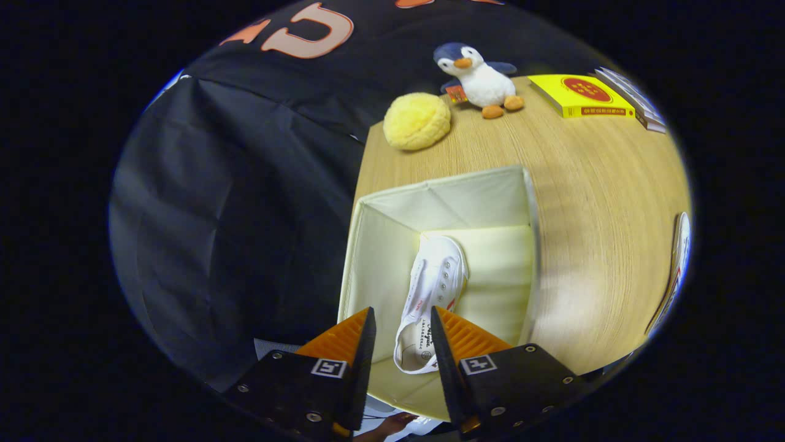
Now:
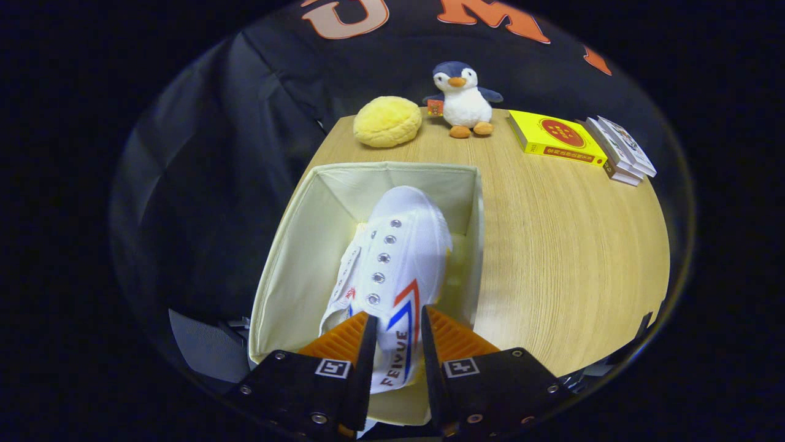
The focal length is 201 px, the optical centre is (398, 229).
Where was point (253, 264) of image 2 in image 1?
[335, 282]
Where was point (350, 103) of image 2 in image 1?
[373, 109]
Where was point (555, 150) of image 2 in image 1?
[591, 109]
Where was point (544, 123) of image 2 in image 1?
[567, 82]
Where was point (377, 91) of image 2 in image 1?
[393, 92]
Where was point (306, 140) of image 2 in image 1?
[348, 155]
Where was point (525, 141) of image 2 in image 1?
[559, 106]
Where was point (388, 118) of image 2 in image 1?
[415, 118]
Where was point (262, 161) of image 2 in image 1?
[313, 186]
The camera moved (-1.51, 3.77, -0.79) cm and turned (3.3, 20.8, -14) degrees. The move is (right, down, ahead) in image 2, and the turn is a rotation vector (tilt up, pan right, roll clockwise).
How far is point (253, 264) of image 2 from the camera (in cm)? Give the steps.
Match in image 1: (335, 282)
Lens distortion: too large to triangulate
Estimated depth ≈ 71.7 cm
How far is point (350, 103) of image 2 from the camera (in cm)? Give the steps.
Match in image 1: (373, 109)
Lens distortion: too large to triangulate
Estimated depth ≈ 71.1 cm
